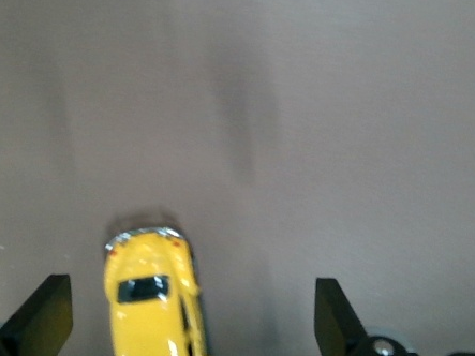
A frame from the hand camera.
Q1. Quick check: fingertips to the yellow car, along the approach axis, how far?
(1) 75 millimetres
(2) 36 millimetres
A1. (2)

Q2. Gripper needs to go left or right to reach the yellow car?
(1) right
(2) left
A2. (2)

